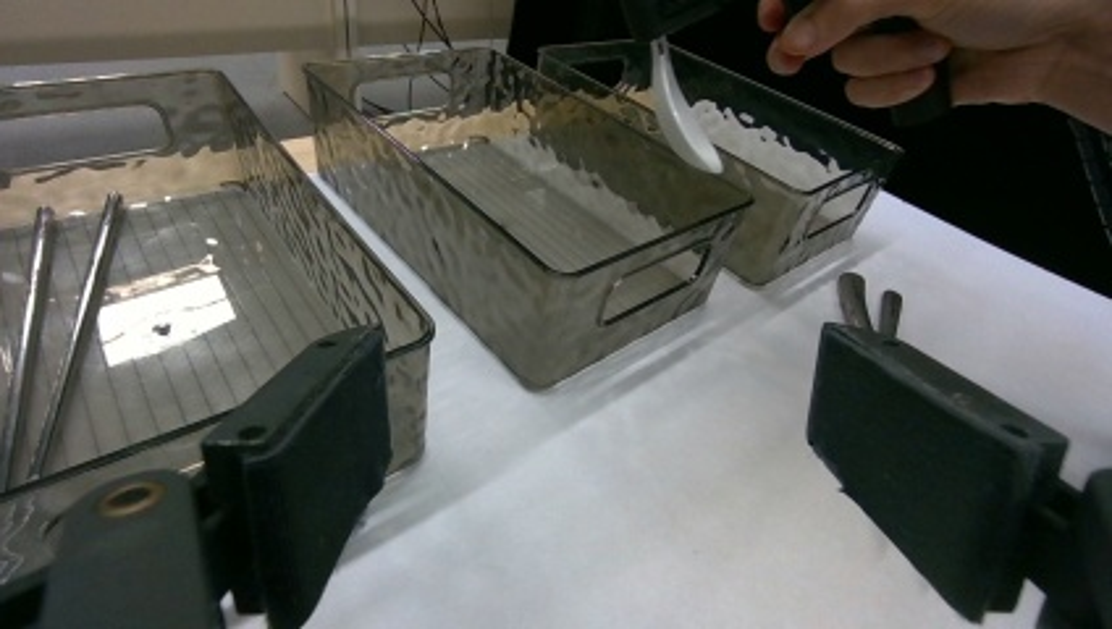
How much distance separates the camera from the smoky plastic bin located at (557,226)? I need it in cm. It's roughly 41 centimetres from the lens.
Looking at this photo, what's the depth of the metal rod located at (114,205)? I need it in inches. 13 inches from the camera.
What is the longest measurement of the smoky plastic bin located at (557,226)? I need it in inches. It's 11 inches long.
